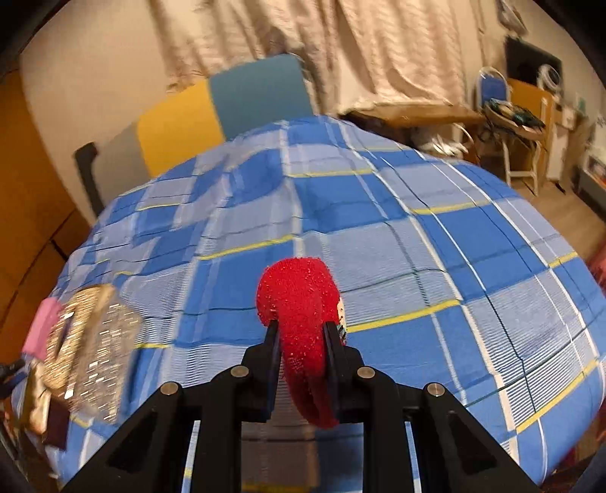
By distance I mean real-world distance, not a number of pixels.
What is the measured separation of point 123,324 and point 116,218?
601 mm

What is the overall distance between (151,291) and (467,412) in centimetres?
42.1

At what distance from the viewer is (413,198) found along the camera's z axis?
33.4cm

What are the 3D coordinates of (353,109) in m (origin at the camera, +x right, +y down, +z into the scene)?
(0.230, -0.679, 0.833)

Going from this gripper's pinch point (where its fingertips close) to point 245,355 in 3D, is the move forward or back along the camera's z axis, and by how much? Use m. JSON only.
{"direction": "back", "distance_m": 0.042}

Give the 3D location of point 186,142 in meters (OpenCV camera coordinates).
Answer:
(-0.473, -0.504, 0.782)

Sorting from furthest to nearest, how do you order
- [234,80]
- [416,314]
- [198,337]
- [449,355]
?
[234,80], [198,337], [416,314], [449,355]

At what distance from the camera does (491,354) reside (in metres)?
0.15

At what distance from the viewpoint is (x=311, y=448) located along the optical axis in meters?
0.14

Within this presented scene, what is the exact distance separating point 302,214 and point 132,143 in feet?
3.21

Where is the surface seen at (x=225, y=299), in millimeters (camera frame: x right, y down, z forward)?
(-98, 44, 289)

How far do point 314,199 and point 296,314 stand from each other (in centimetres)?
29.5

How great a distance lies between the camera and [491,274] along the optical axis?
8.17 inches

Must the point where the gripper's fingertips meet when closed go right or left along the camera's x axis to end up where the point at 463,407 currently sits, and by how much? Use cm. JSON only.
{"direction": "right", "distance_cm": 5.3}

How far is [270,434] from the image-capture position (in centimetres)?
16.0

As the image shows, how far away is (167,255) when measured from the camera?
0.40 meters

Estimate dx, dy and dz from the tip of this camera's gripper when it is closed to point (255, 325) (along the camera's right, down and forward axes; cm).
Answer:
(-5.2, 3.0, 12.2)

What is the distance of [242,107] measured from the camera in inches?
29.33

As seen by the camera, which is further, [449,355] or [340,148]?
[340,148]

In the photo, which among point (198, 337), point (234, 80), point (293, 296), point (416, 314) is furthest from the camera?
point (234, 80)

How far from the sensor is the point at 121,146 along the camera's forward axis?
2.452 feet

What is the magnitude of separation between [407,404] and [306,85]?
1015mm

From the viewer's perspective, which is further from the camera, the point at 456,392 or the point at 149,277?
the point at 149,277

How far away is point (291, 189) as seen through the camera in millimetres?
408

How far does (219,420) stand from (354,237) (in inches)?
11.03

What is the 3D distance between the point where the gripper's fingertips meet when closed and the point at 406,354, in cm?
11.8

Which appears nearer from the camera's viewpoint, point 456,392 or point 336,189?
point 456,392
